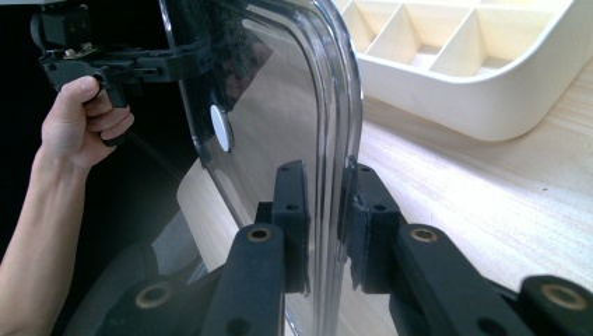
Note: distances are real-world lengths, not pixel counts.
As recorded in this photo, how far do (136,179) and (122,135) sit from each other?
94.6cm

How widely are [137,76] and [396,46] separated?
0.251m

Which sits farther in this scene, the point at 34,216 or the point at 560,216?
the point at 34,216

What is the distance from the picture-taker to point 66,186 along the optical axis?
36.3 centimetres

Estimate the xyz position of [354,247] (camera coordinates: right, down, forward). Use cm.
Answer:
(1.8, 2.5, 9.3)

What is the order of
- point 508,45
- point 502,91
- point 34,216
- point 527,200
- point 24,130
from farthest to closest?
1. point 24,130
2. point 34,216
3. point 508,45
4. point 527,200
5. point 502,91

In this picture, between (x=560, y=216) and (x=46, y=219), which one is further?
(x=46, y=219)

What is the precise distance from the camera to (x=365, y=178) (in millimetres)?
102

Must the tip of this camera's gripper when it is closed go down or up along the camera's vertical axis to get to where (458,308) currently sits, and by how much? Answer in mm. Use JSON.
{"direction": "down", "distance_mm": 19}

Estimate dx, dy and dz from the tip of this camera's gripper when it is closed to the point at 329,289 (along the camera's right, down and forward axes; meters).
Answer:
(0.005, 0.044, 0.013)

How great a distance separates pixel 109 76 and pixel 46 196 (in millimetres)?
178

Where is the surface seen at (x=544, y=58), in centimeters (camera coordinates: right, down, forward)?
(11.0, -4.8, 13.4)

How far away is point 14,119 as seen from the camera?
2.888 ft

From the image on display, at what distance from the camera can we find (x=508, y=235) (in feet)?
0.553

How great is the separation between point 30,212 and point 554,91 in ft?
1.648

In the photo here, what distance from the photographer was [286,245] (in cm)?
8.3

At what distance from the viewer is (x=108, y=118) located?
346mm

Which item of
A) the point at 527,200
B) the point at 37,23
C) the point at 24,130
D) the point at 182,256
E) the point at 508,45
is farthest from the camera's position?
the point at 182,256

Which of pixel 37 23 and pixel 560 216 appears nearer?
pixel 560 216

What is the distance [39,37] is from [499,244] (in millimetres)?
417

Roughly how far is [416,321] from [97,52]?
38.6cm

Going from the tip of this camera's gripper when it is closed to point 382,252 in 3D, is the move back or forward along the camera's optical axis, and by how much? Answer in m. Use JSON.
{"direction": "back", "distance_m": 0.030}

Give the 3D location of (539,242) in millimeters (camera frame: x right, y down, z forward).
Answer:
(129, 40, 159)

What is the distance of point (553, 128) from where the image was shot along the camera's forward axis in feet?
0.575

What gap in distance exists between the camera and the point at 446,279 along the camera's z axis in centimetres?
6.1

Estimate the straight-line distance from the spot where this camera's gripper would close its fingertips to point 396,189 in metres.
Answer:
0.127

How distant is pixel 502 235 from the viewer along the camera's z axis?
170mm
